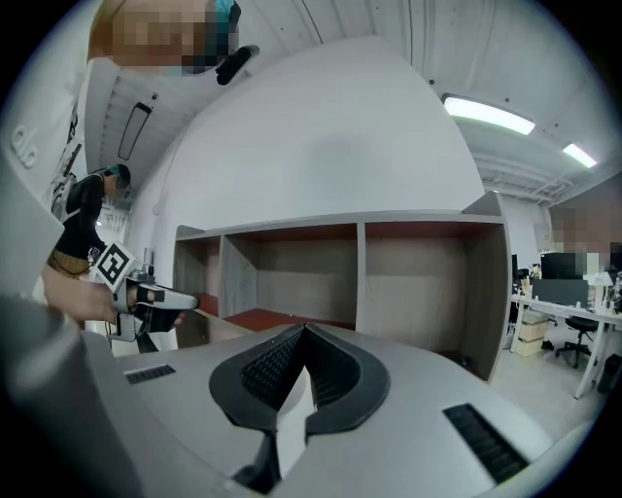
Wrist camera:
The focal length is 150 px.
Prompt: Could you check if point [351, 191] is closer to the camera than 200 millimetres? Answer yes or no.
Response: no

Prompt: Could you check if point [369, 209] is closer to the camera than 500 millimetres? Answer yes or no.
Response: yes

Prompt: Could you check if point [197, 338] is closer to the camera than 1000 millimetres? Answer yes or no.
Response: yes

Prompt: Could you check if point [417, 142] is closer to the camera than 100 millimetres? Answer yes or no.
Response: no

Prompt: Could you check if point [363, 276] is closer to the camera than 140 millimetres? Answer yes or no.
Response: no

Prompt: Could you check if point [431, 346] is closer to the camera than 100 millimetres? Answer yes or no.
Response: no

